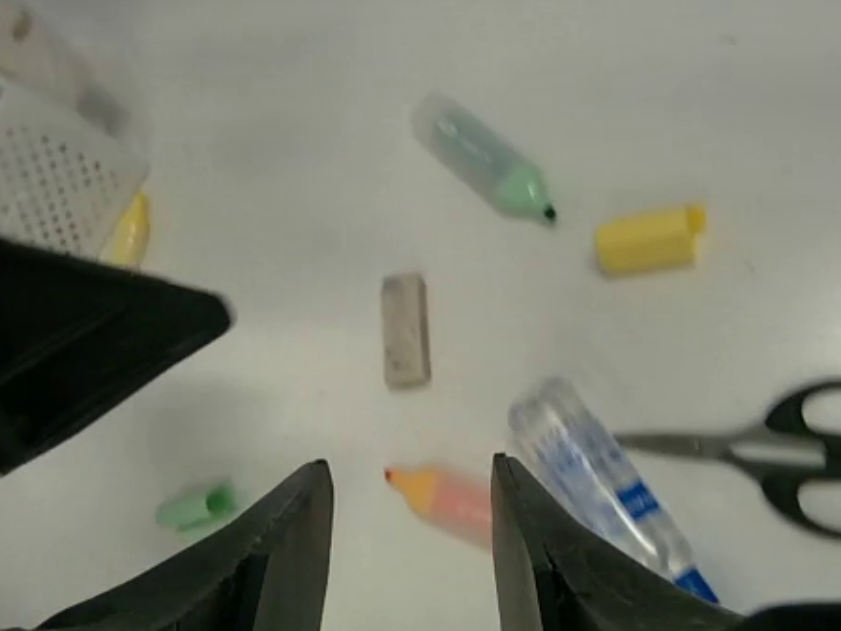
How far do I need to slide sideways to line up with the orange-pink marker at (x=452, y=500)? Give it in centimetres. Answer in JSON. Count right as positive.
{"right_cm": 1.3}
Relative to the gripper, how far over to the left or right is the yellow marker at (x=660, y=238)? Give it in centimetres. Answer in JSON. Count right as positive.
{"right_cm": 9.7}
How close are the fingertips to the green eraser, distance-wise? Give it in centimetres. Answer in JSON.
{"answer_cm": 27.2}
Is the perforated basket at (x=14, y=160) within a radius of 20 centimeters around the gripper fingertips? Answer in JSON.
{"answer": false}
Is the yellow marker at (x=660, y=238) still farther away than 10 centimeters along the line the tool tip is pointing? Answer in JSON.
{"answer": true}
